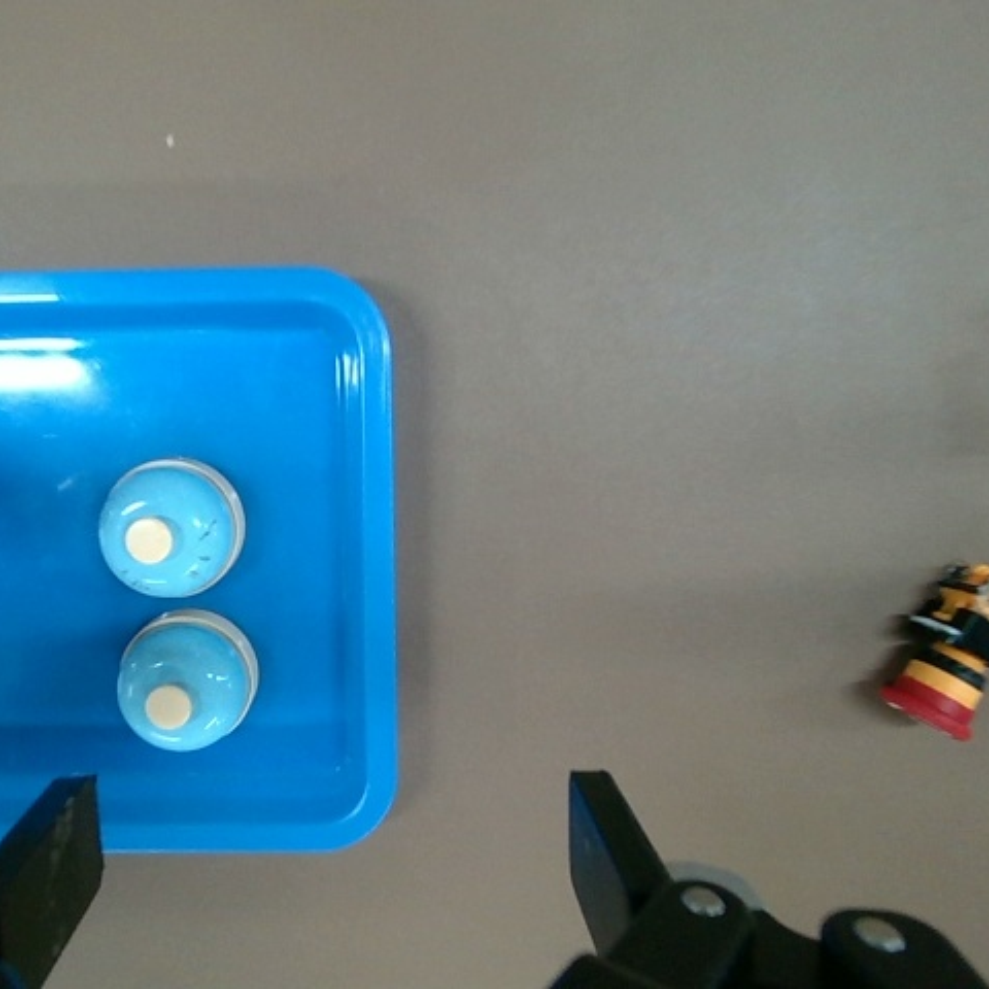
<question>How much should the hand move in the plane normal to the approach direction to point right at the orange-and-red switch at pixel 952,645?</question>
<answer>26.8 centimetres to the right / 2.9 centimetres down.</answer>
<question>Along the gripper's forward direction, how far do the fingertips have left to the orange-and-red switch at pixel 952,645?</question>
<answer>18.7 centimetres.</answer>
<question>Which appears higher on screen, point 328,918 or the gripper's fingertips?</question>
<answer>The gripper's fingertips.</answer>
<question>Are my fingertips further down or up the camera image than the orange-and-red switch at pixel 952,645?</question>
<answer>Down.</answer>
